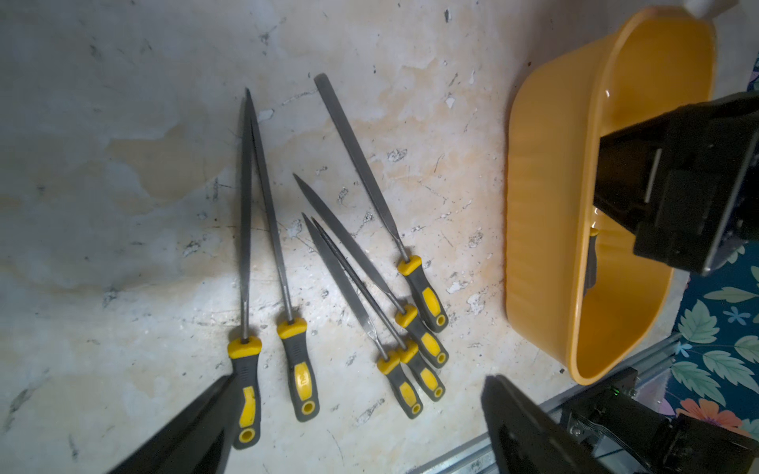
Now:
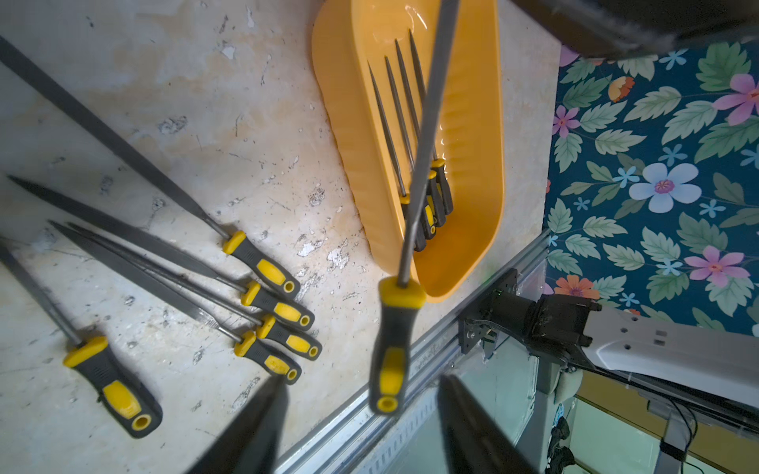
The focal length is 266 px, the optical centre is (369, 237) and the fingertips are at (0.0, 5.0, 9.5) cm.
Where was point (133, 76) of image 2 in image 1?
[385, 113]
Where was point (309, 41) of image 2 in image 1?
[511, 99]
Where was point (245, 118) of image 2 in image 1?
[445, 158]
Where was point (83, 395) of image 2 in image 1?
[272, 365]
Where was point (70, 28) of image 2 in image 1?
[362, 72]
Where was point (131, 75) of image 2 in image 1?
[385, 111]
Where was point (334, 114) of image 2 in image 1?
[516, 166]
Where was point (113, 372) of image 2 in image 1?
[304, 353]
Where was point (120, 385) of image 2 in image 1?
[305, 367]
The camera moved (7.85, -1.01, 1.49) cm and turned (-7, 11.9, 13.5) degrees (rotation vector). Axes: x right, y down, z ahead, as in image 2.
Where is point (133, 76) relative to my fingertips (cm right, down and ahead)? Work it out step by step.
In image 1: (385, 113)
Lens distortion: small
With the camera's turn undone = (385, 113) rotated by (7, -11.9, -13.5) degrees = (293, 74)
Shift in x = 293 - 133 = 160 px
Pixels from centre = 293 - 369 = -76 px
Depth = (focal length * move right - pixels from centre * move ahead) / shift = (266 * 7.85 - (-76) * 1.49) / 160 = (2088.1 - (-113.24)) / 160 = 2201.34 / 160 = 13.8 cm
Right of the camera ~ -12.3 cm
Down from the camera ~ -7.9 cm
From the fingertips = (right, down, depth) - fingertips = (-12.3, -7.9, 13.8) - (0.0, 5.0, 9.5) = (-12.3, -12.9, 4.3) cm
If I closed now, would that point be between the fingertips? no
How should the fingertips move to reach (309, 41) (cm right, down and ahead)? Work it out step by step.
In image 1: (511, 99)
Lens distortion: small
With the camera's turn undone = (511, 99) rotated by (7, -11.9, -13.5) degrees = (416, 43)
Shift in x = 416 - 309 = 107 px
Pixels from centre = 416 - 369 = 47 px
Depth = (focal length * move right - pixels from centre * move ahead) / shift = (266 * 7.85 - 47 * 1.49) / 107 = (2088.1 - 70.03) / 107 = 2018.07 / 107 = 18.9 cm
Right of the camera ~ -4.2 cm
Down from the camera ~ -13.1 cm
From the fingertips = (right, down, depth) - fingertips = (-4.2, -13.1, 18.9) - (0.0, 5.0, 9.5) = (-4.2, -18.1, 9.4) cm
If I closed now, would that point be between the fingertips? no
